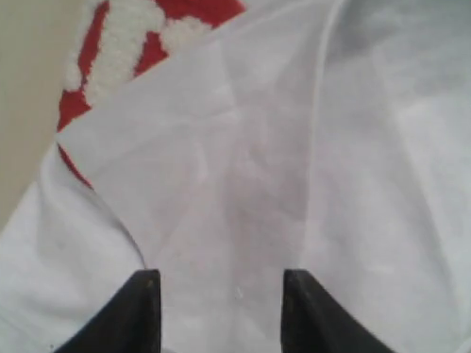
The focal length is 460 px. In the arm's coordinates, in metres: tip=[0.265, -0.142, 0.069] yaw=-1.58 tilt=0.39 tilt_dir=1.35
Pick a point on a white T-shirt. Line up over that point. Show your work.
White T-shirt: at (228, 182)
Going straight down, the gripper lands at: (270, 241)
Error right in the image ~ -0.015 m
Error up in the image ~ 0.019 m
Image right, in the arm's axes = (cos(yaw), sin(yaw)) = (cos(-1.58), sin(-1.58)) = (-0.009, -1.000)
Image up, in the arm's axes = (-sin(yaw), cos(yaw)) = (1.000, -0.009)
Move = error right * image right + error up * image up = -0.015 * (-0.009, -1.000) + 0.019 * (1.000, -0.009) = (0.019, 0.015) m
Goal = tip + move = (0.265, -0.142) + (0.019, 0.015) = (0.284, -0.127) m
Distance to move = sqrt(0.019**2 + 0.015**2) = 0.024 m
Lined up before moving (within 0.02 m)? 0.024 >= 0.02, so no
